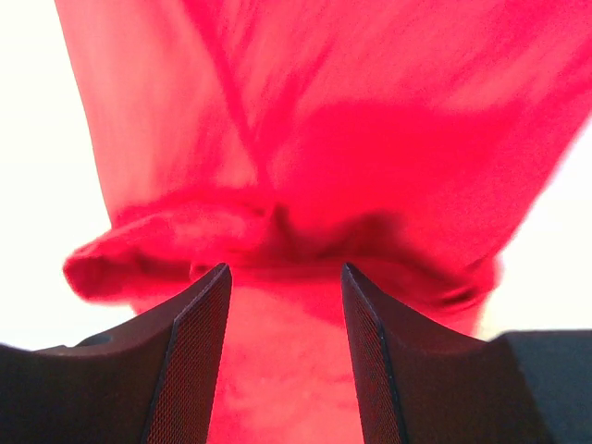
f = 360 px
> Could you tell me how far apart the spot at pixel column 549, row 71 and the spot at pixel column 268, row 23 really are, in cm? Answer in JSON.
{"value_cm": 9.8}
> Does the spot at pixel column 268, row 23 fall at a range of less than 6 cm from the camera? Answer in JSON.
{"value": false}
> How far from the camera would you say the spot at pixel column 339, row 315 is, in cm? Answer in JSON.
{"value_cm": 18.6}
